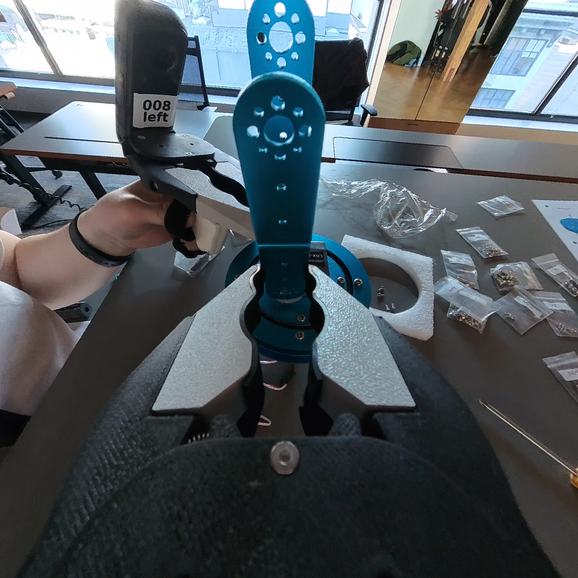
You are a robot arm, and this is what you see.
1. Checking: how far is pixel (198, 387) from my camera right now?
0.068 m
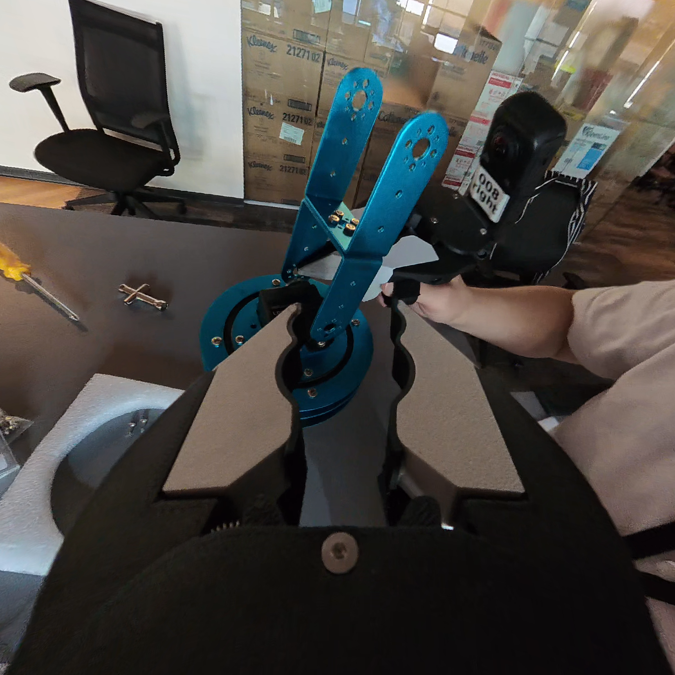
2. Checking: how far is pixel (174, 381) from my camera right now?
0.264 m
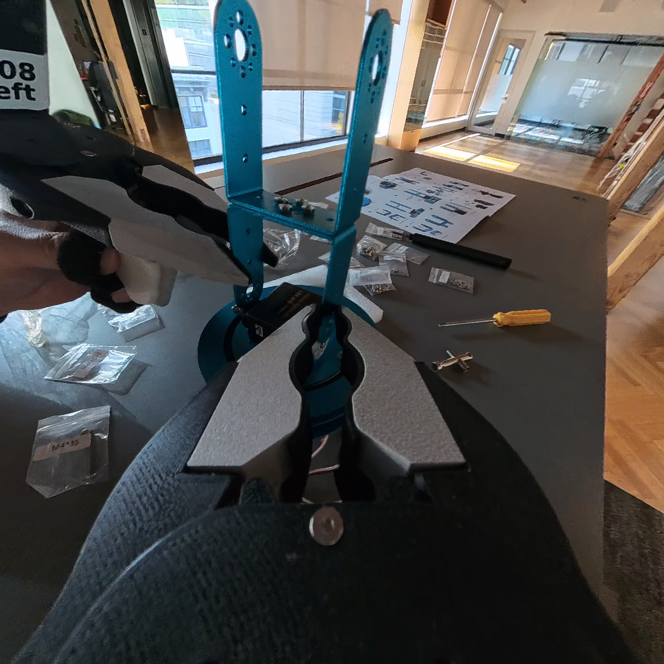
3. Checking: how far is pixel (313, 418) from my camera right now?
0.152 m
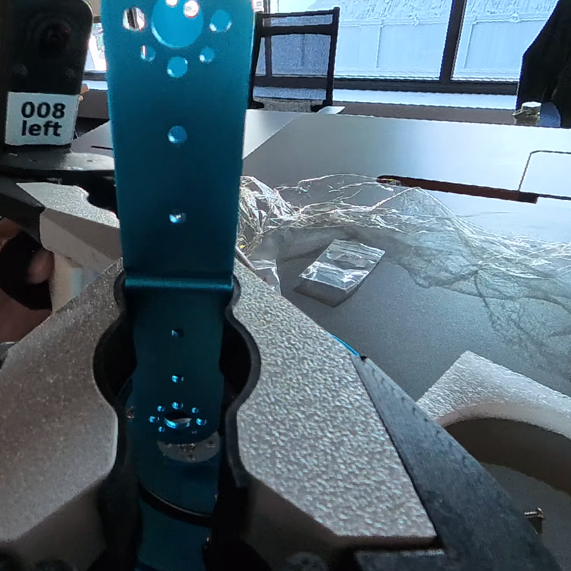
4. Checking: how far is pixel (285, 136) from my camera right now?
0.620 m
